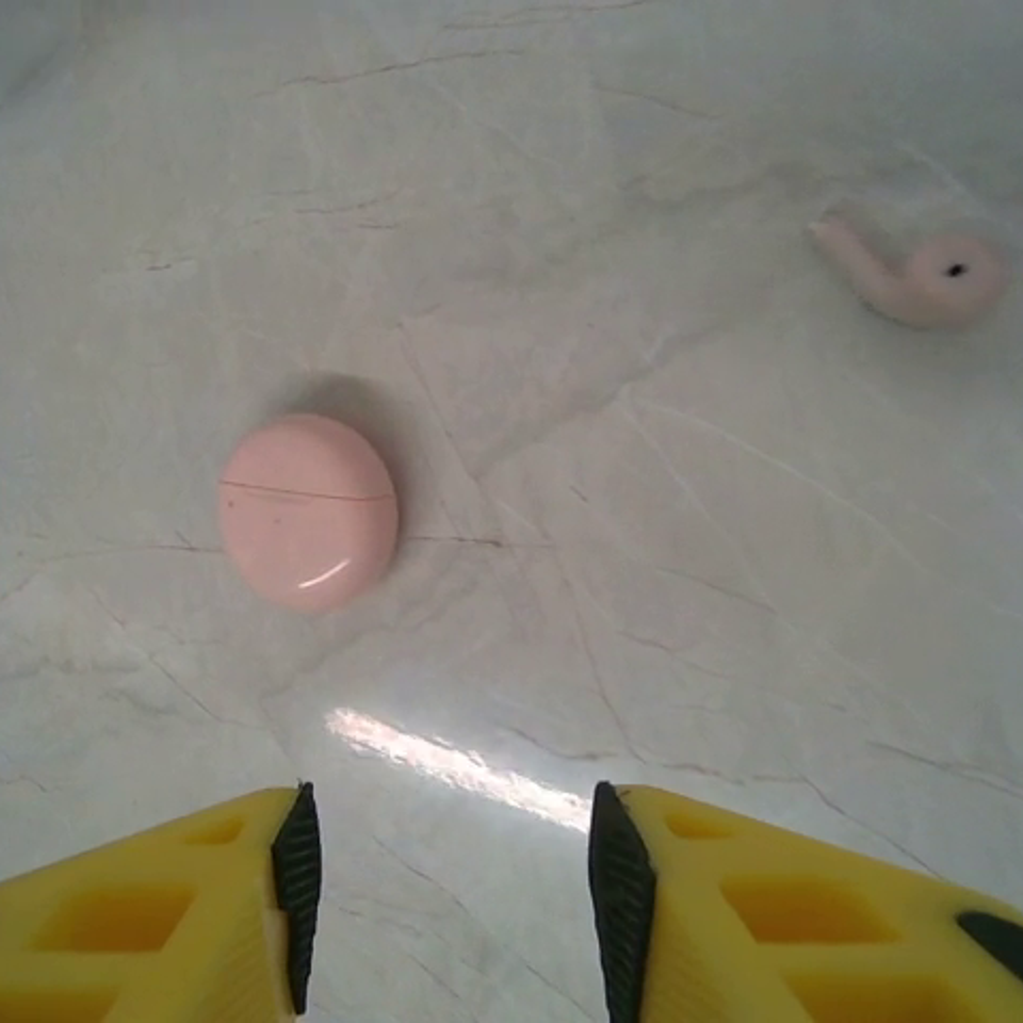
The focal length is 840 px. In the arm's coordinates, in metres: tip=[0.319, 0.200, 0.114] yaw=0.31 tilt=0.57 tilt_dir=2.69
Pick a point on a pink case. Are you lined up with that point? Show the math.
Pink case: at (310, 510)
Spot straight below the gripper: (647, 640)
Gap right in the picture ≈ -0.074 m
Gap up in the picture ≈ 0.028 m
Picture right, in the arm's axes = (cos(yaw), sin(yaw)) = (cos(0.31), sin(0.31)) = (0.952, 0.305)
Picture up, in the arm's axes = (-sin(yaw), cos(yaw)) = (-0.305, 0.952)
Move = gap right × picture right + gap up × picture up = -0.074 × (0.952, 0.305) + 0.028 × (-0.305, 0.952) = (-0.079, 0.004) m
New position = tip + move = (0.319, 0.200) + (-0.079, 0.004) = (0.240, 0.204) m
Distance to move = √((-0.079)² + 0.004²) = 0.079 m
Lined up (within 0.02 m)? 0.079 ≥ 0.02, so no
